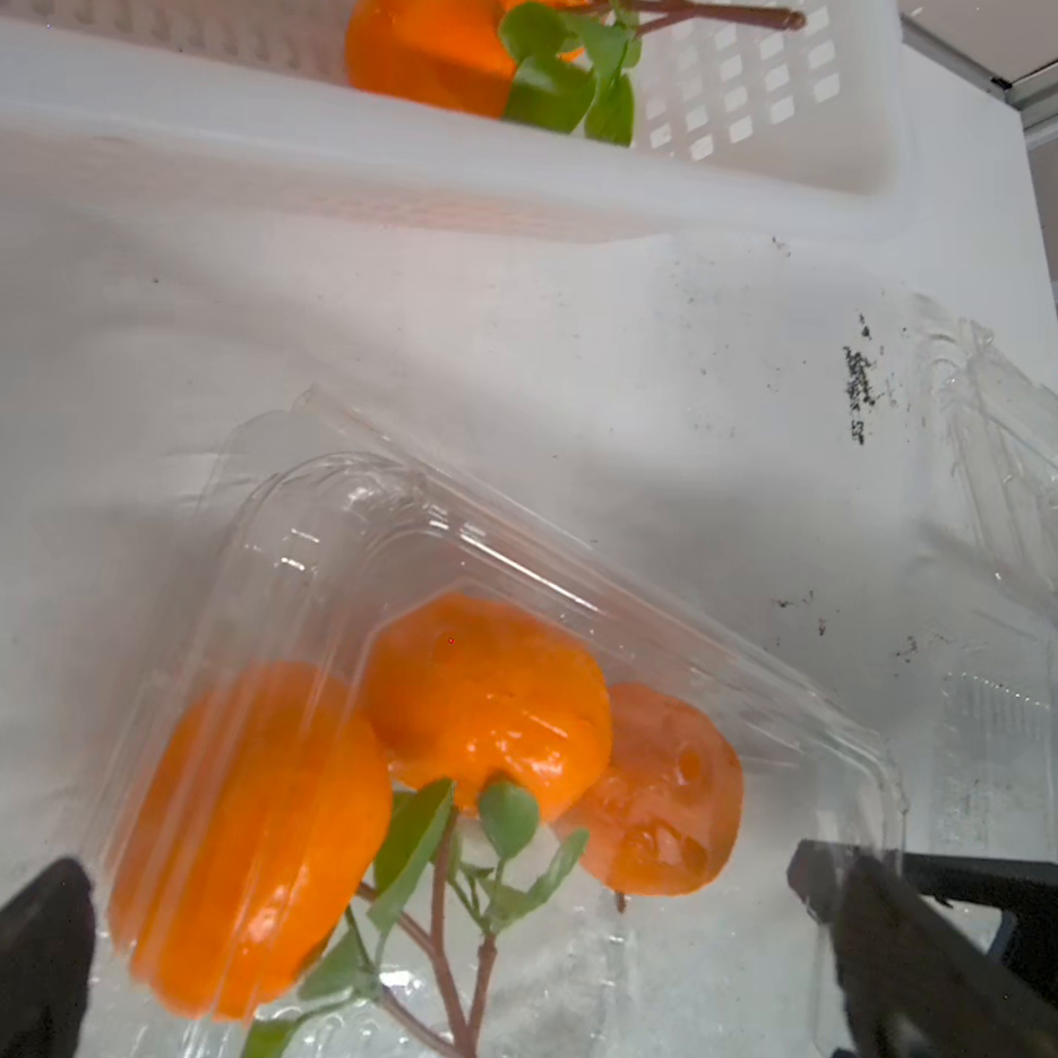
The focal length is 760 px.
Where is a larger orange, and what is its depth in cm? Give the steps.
Location: (482, 691)
Endpoints: (369, 656), (607, 758)
Span in the image = sqrt((607 - 369)**2 + (758 - 656)**2) = 259 px
Real span ~ 6.3 cm
Distance from the camera = focal length * real span / span in the image = 760 * 6.3 / 259 = 18.5 cm
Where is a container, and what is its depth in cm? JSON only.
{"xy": [656, 1017], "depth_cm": 25.9}
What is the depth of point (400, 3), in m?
0.203
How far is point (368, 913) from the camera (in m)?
0.192
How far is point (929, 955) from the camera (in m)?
0.078
